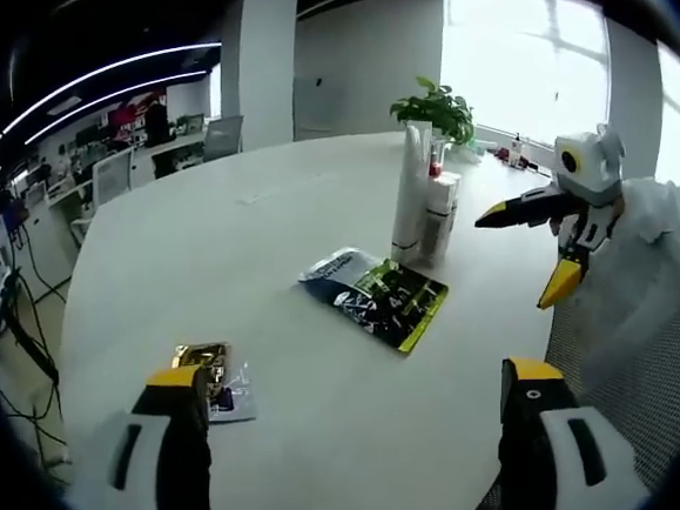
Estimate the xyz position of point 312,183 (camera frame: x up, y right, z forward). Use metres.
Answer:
(0.176, -0.068, 0.596)

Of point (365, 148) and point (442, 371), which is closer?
point (442, 371)

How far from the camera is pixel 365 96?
2497 millimetres

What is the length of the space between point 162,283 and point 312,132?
3468mm

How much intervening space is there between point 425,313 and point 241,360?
0.648ft

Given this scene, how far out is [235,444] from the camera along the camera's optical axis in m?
0.140

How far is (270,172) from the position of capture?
2.279ft

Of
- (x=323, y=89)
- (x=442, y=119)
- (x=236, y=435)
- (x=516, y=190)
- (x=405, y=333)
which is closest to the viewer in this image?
(x=236, y=435)

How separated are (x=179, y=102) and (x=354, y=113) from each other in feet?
12.391

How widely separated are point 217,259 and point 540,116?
2560 millimetres

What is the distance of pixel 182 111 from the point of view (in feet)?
11.970

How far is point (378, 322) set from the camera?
9.63 inches

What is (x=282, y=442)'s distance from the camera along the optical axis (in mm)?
147

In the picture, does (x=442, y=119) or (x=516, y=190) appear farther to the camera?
(x=442, y=119)

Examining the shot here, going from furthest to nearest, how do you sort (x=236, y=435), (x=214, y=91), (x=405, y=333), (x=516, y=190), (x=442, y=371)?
(x=214, y=91), (x=516, y=190), (x=405, y=333), (x=442, y=371), (x=236, y=435)

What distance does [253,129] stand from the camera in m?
2.471

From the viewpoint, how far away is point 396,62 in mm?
2057

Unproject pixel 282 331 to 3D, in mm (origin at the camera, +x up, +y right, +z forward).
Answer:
(-78, -59, 239)

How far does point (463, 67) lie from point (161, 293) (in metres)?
2.767

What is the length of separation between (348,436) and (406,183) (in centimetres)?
25.1

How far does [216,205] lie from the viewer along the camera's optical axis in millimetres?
505

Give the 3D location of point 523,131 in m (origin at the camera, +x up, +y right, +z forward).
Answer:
(1.148, 1.671, 1.601)

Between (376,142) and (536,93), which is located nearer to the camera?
(376,142)
